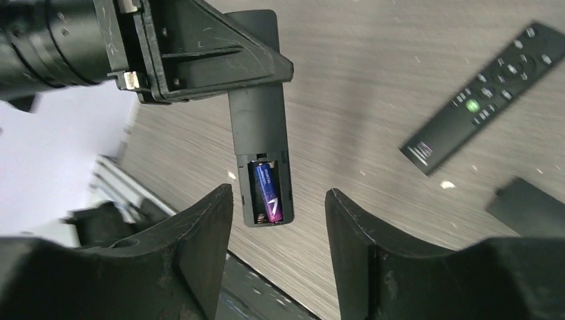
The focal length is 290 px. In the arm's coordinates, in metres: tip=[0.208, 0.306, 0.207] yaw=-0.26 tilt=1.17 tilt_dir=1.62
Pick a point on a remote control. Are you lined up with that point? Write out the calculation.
Remote control: at (534, 53)
Going straight down, the gripper lands at: (387, 205)
Offset right in the picture ≈ 0.133 m
Offset up in the picture ≈ 0.120 m
Picture right, in the arm's axes = (cos(yaw), sin(yaw)) = (cos(-0.26), sin(-0.26)) = (0.966, -0.257)
Picture up, in the arm's axes = (-sin(yaw), cos(yaw)) = (0.257, 0.966)
Move = offset right * picture right + offset up * picture up = 0.133 * (0.966, -0.257) + 0.120 * (0.257, 0.966) = (0.159, 0.082) m
New position = tip + move = (0.208, 0.306) + (0.159, 0.082) = (0.367, 0.388) m
Distance to move = sqrt(0.159^2 + 0.082^2) = 0.179 m
Lined up (within 0.02 m)? 0.179 >= 0.02, so no
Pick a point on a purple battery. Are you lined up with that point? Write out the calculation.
Purple battery: at (271, 200)
Going straight down, the gripper lands at: (387, 205)
Offset right in the picture ≈ -0.039 m
Offset up in the picture ≈ 0.000 m
Picture right, in the arm's axes = (cos(yaw), sin(yaw)) = (cos(-0.26), sin(-0.26)) = (0.966, -0.257)
Picture up, in the arm's axes = (-sin(yaw), cos(yaw)) = (0.257, 0.966)
Move = offset right * picture right + offset up * picture up = -0.039 * (0.966, -0.257) + 0.000 * (0.257, 0.966) = (-0.038, 0.010) m
New position = tip + move = (0.208, 0.306) + (-0.038, 0.010) = (0.170, 0.316) m
Distance to move = sqrt((-0.038)^2 + 0.010^2) = 0.039 m
Lined up (within 0.02 m)? 0.039 >= 0.02, so no
